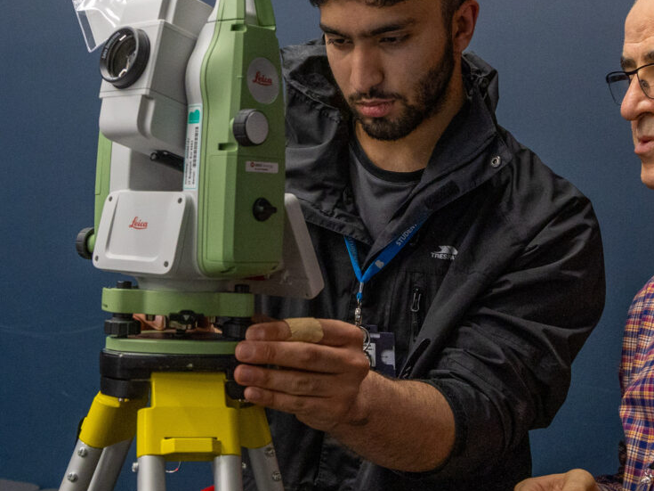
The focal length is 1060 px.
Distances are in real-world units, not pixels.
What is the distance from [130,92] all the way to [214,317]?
0.28 metres

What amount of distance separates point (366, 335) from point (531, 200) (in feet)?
0.97

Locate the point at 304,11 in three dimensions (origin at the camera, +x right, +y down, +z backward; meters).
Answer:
(-0.06, -0.59, -2.63)

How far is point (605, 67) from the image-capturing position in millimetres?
2356

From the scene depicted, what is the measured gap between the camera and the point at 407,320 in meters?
1.51

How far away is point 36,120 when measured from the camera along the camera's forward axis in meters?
3.04

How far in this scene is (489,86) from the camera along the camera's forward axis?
162 cm

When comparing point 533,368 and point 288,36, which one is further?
point 288,36

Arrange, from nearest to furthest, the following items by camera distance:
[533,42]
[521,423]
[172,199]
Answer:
[172,199] → [521,423] → [533,42]

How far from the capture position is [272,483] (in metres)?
1.30

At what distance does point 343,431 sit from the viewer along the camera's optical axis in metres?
1.25

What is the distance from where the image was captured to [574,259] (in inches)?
58.6

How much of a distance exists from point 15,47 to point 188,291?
2.11 m

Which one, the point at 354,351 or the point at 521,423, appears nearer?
the point at 354,351

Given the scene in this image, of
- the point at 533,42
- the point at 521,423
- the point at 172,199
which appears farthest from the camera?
the point at 533,42

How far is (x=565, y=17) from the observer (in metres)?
2.40

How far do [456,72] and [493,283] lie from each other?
1.05 ft

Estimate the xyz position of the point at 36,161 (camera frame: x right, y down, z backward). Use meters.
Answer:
(-0.86, -0.25, -3.05)

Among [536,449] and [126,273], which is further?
[536,449]

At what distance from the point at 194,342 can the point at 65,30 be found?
202cm

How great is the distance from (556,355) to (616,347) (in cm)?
99

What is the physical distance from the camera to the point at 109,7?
1498 mm

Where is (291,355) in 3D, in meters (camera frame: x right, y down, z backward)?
(-0.04, 0.12, -1.16)
